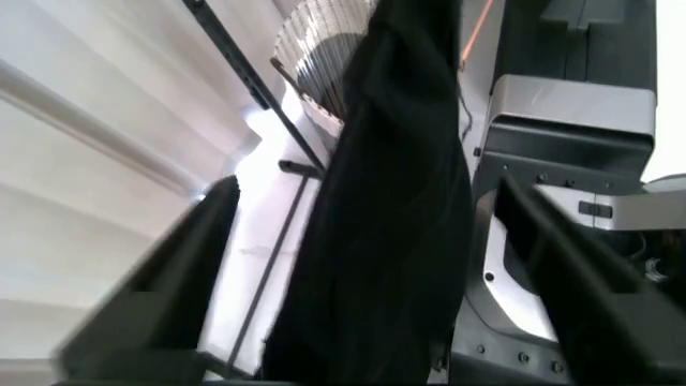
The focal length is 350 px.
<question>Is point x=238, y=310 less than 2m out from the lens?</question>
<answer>yep</answer>
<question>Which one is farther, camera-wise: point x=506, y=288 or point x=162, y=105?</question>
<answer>point x=162, y=105</answer>
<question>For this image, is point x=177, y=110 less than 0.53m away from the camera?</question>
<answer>nope</answer>
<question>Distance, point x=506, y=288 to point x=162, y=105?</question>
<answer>1.040m</answer>
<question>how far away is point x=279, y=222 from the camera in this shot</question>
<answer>1.223m</answer>
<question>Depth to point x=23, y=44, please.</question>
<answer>0.712m</answer>
